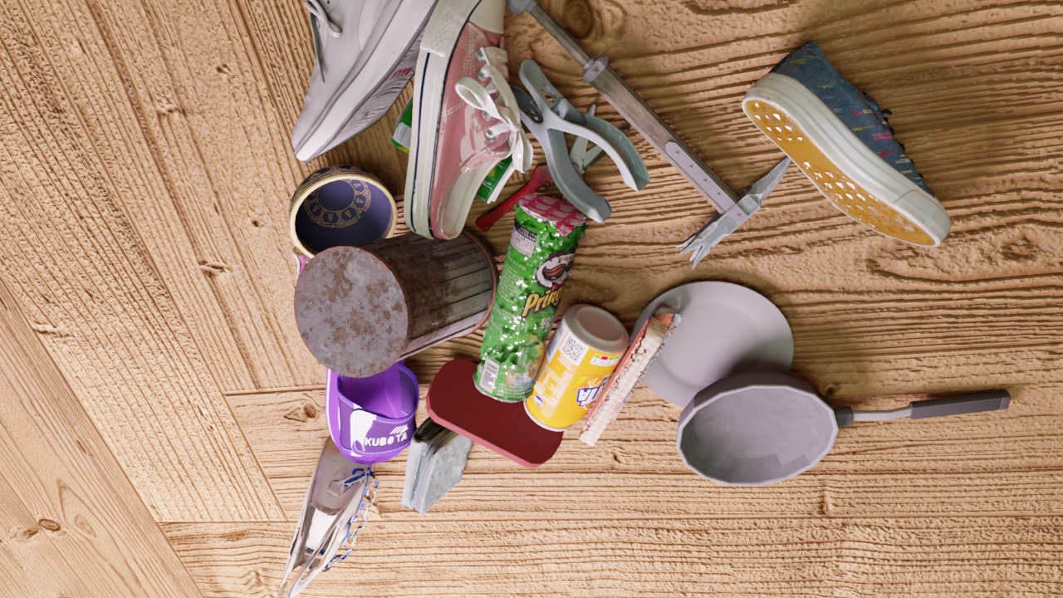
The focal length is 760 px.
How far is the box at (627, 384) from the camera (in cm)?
85.5
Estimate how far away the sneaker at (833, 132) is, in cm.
69.4
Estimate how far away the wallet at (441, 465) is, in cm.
98.4
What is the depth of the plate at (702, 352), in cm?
86.2
